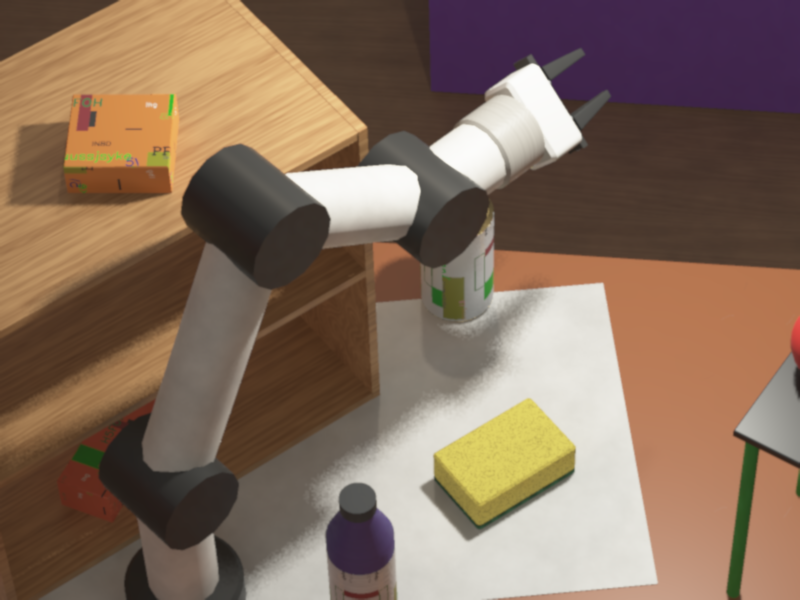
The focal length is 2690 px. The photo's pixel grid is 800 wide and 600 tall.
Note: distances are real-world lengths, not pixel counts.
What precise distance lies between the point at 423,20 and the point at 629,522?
1.628 m

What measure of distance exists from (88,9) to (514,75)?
5.775 feet

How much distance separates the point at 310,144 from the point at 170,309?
0.695ft

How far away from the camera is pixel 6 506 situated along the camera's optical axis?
7.587 feet

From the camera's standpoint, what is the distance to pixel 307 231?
1.976 m

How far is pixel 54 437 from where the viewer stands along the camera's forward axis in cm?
214.7

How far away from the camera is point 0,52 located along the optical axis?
12.426 ft

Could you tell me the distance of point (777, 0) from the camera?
11.525 feet

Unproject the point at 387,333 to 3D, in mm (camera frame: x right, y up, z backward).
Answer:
(-11, -30, -2433)

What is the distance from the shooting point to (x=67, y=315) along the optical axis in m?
2.225

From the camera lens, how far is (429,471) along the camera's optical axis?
2.335 meters

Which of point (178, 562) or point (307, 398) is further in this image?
point (307, 398)

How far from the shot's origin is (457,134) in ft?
7.015

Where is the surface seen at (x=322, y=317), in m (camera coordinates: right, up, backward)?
(-0.069, -0.016, -2.391)

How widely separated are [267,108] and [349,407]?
34.7 centimetres

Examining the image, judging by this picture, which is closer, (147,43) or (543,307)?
(147,43)

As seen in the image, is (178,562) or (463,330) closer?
(178,562)
